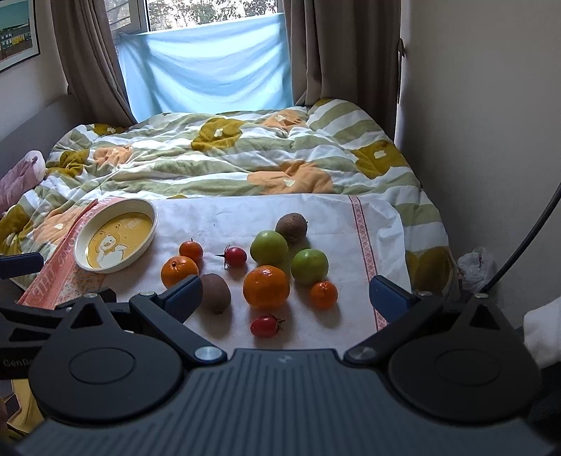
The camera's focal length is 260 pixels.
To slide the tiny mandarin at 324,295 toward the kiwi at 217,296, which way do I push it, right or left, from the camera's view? Left
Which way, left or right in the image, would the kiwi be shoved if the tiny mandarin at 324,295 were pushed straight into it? Left
